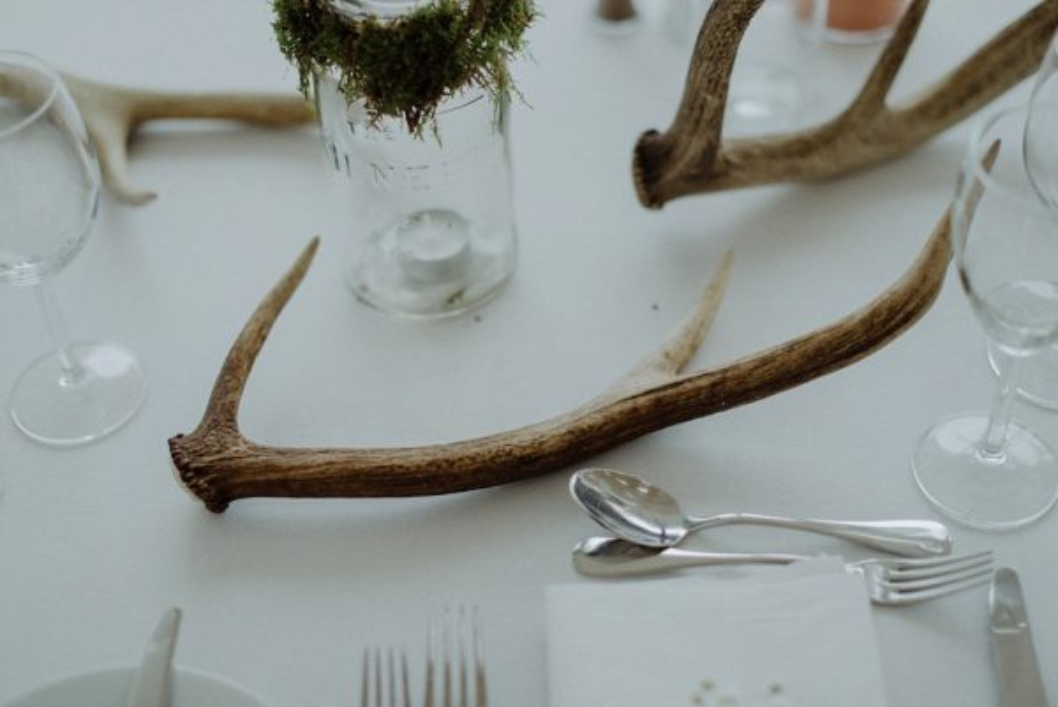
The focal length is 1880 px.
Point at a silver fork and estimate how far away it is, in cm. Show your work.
Position in the image: (873, 570)
Opposite edges: (573, 556), (990, 577)
Size in the image = sqrt((990 - 573)**2 + (577 - 556)**2) = 418 px
Physical size ~ 18.0 cm
Depth = focal length * physical size / size in the image = 1880 * 18.0 / 418 = 81.0 cm
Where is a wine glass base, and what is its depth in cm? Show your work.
Position in the image: (78, 395)
Opposite edges: (13, 416), (141, 374)
Size in the image = sqrt((141 - 13)**2 + (416 - 374)**2) = 135 px
Physical size ~ 6.7 cm
Depth = focal length * physical size / size in the image = 1880 * 6.7 / 135 = 93.3 cm
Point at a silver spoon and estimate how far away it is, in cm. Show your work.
Position in the image: (672, 526)
Opposite edges: (573, 498), (951, 543)
Size in the image = sqrt((951 - 573)**2 + (543 - 498)**2) = 381 px
Physical size ~ 16.9 cm
Depth = focal length * physical size / size in the image = 1880 * 16.9 / 381 = 83.4 cm
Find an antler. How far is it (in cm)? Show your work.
Position in the image: (545, 439)
Opposite edges: (180, 471), (931, 302)
Size in the image = sqrt((931 - 180)**2 + (471 - 302)**2) = 770 px
Physical size ~ 35.5 cm
Depth = focal length * physical size / size in the image = 1880 * 35.5 / 770 = 86.7 cm
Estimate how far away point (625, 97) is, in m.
1.100
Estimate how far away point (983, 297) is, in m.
0.785
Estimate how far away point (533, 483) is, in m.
0.877
